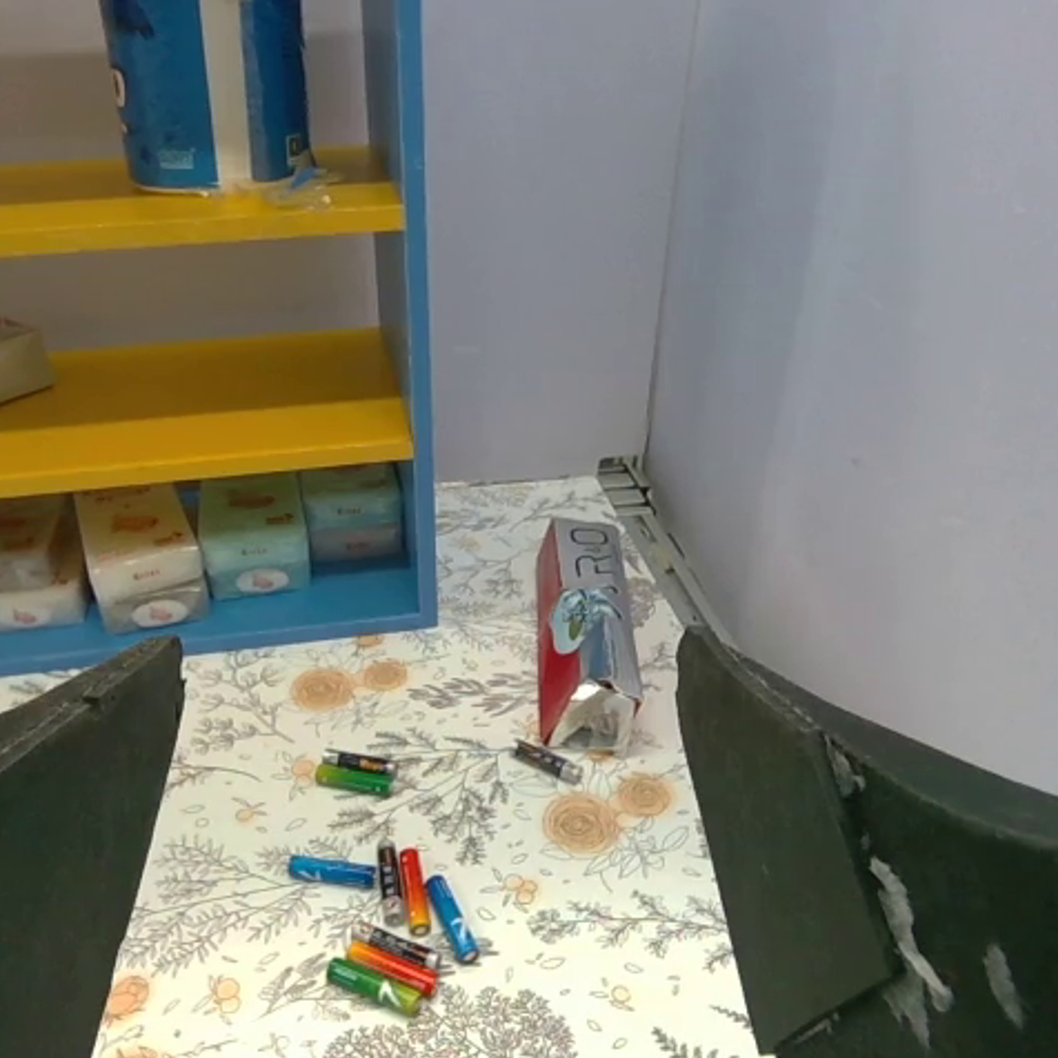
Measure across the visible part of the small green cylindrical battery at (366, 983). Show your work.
Physical span ≈ 4.4 cm
Edges: (330, 967), (419, 1006)
Span in pixels = sqrt((419 - 330)^2 + (1006 - 967)^2) = 97 px
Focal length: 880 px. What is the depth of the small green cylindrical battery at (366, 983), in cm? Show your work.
Depth = focal length * physical span / span in pixels = 880 * 4.4 / 97 = 39.9 cm
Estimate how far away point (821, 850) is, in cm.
9.3
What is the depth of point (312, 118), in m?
0.615
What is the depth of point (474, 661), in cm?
56.8
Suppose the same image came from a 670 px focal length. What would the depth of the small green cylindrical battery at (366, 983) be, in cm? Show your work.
Depth = focal length * physical span / span in pixels = 670 * 4.4 / 97 = 30.4 cm
